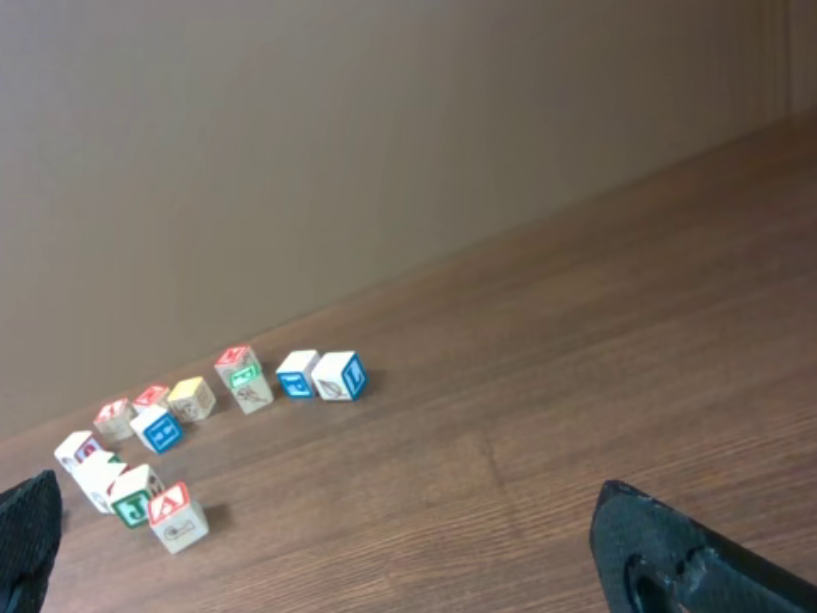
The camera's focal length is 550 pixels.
[INFO] object width the cube at pixel (341,377): 0.045 meters
